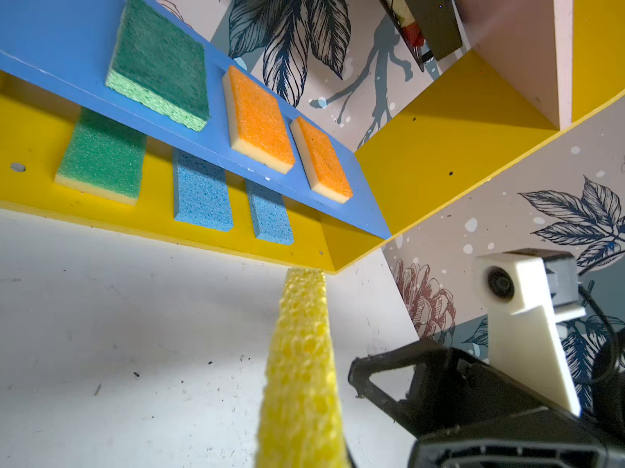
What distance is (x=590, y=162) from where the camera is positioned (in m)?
0.587

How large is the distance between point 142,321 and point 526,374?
31.1 cm

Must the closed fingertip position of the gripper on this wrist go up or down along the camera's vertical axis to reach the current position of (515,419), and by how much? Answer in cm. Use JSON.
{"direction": "down", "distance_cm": 3.5}

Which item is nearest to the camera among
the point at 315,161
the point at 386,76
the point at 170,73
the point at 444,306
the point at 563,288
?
the point at 563,288

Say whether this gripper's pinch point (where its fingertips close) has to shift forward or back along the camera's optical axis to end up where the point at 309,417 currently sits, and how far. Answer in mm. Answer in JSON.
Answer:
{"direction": "back", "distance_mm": 32}

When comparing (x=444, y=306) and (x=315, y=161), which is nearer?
(x=315, y=161)

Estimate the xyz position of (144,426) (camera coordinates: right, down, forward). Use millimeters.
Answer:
(-142, 151, 218)

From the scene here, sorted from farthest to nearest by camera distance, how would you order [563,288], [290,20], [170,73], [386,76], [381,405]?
[386,76], [290,20], [170,73], [381,405], [563,288]

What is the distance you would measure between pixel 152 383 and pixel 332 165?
31.0cm

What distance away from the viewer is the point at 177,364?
0.848 feet

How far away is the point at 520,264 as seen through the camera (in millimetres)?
157

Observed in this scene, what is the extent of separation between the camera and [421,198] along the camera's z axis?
0.451m

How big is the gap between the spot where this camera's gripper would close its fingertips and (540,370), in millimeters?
157

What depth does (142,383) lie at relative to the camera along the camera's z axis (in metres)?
0.231

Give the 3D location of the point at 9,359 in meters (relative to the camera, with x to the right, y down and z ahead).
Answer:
(-0.217, 0.084, 0.181)

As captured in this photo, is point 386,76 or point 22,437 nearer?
point 22,437

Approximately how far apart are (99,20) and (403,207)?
1.453ft

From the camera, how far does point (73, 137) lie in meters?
0.258

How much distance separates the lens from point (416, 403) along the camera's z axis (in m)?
0.200

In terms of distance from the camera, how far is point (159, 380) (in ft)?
0.790

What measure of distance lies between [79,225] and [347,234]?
1.356 feet

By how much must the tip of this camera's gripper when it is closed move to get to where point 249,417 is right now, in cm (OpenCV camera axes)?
(-6.4, 13.6, 18.9)

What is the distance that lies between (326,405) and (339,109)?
649 millimetres

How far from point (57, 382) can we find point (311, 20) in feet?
1.875

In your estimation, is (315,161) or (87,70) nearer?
(87,70)

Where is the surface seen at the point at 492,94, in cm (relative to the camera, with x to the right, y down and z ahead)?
(27.2, -19.8, 40.6)

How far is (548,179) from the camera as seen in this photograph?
0.631 meters
